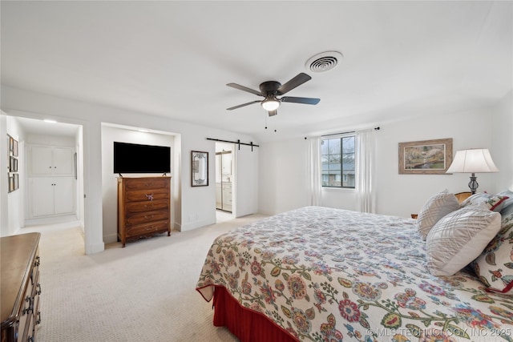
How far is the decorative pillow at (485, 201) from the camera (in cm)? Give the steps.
Edge pixels: (464, 200), (506, 205)
Real span ≈ 28.7 cm
Span in the image = sqrt((506 - 464)^2 + (205 - 200)^2) = 42 px
Focal length ≈ 190 px
Distance = focal length * real span / span in the image = 190 * 28.7 / 42 = 129.8 cm
